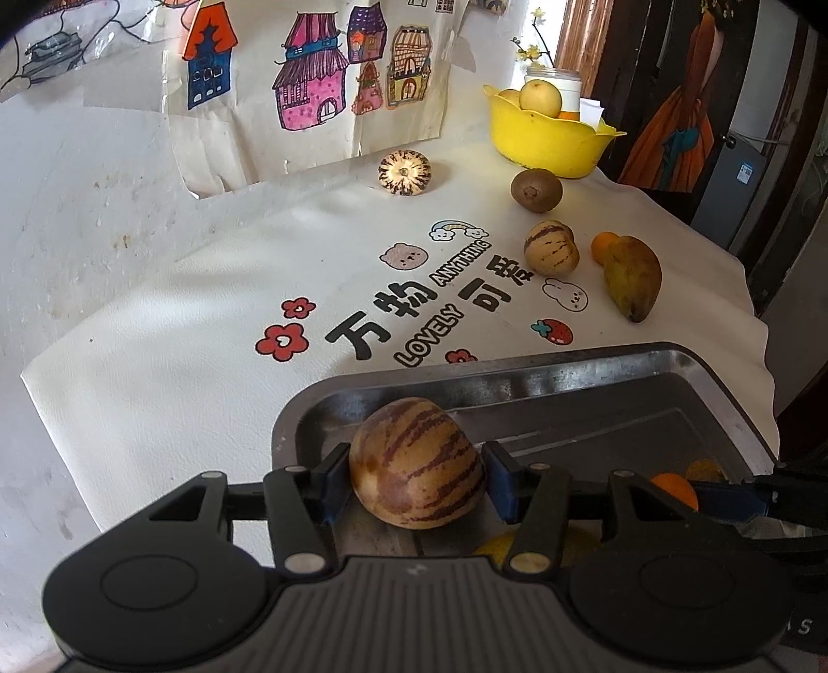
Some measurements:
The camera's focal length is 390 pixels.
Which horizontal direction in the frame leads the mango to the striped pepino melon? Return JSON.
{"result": "left"}

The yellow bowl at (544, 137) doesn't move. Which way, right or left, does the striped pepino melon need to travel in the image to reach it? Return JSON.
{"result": "right"}

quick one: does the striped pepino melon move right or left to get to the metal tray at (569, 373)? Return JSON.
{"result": "right"}

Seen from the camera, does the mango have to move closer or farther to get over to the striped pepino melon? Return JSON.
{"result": "closer"}

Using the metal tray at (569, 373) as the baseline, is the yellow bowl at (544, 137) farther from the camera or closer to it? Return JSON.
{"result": "farther"}

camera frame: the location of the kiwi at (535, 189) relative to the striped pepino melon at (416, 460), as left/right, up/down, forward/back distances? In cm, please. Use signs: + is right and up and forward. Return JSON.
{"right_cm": 12.5, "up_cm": 21.1, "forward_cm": 24.2}

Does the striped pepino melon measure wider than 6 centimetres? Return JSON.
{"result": false}

